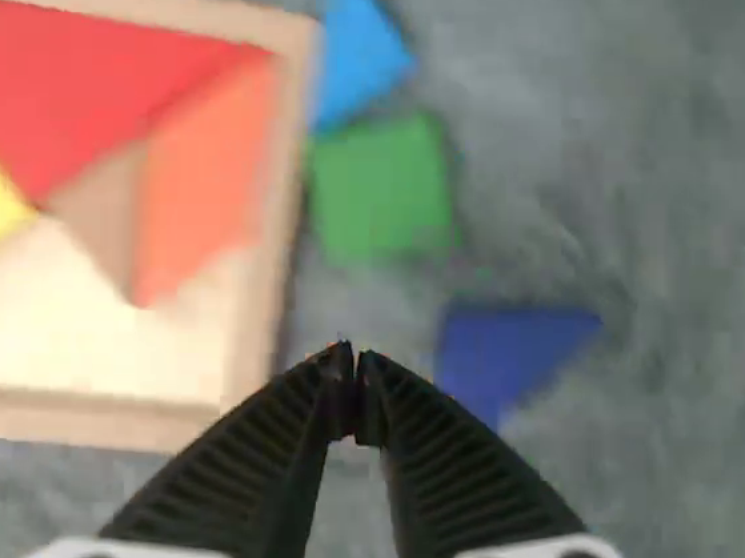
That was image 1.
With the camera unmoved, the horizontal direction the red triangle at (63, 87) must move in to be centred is right.
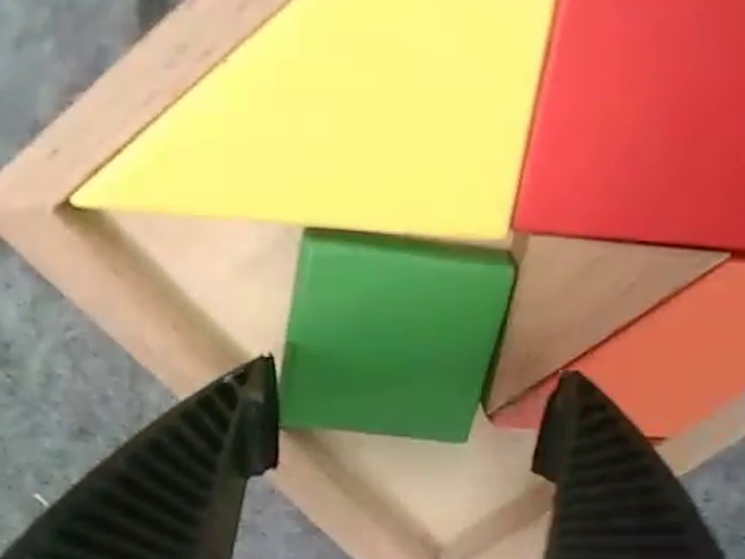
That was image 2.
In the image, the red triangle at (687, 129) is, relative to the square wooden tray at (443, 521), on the right.
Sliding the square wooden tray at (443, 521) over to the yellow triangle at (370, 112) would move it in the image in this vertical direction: up.
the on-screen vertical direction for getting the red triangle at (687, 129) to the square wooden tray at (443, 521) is down
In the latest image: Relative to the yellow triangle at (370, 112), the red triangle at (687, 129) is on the right in the image.
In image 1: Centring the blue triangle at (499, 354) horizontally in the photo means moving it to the left.
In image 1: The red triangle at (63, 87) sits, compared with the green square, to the left in the photo.
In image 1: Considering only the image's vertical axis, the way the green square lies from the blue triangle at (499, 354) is up.
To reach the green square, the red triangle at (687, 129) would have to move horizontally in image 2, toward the left.
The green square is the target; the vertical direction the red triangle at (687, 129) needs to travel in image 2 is down.
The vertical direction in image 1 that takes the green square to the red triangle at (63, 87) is up.
